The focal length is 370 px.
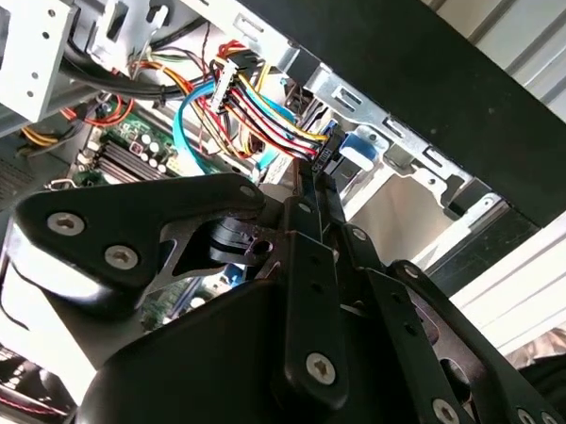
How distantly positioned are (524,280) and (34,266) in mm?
439

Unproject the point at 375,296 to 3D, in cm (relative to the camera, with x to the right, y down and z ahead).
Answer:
(2.3, 2.1, 9.2)

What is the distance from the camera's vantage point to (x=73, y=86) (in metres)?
0.27

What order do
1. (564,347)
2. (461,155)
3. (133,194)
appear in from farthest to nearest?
1. (564,347)
2. (461,155)
3. (133,194)

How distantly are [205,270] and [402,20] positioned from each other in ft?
0.35

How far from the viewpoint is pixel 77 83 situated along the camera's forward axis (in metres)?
0.28

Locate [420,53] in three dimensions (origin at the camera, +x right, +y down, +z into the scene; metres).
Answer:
(0.049, -0.057, 0.133)

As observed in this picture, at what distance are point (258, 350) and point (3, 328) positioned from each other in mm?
56

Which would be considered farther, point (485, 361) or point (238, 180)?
point (238, 180)

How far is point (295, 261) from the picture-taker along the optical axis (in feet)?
0.29

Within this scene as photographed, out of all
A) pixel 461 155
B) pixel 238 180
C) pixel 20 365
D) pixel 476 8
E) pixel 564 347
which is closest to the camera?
pixel 238 180

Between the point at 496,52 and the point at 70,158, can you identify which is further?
the point at 70,158

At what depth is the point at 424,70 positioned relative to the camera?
136 millimetres

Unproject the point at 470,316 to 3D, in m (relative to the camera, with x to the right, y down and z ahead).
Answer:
(0.212, 0.118, 0.420)

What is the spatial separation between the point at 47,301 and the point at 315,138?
138 mm

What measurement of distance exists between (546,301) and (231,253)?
415 mm

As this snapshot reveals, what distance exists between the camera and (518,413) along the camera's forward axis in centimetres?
8.3

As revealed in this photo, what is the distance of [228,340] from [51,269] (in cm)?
3.5

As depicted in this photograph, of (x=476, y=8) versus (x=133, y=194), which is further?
(x=476, y=8)

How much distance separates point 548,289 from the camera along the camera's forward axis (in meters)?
0.39

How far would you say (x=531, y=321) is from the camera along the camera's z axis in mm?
409

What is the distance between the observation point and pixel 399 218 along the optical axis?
27.7 centimetres

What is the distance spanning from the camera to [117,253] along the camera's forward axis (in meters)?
0.07
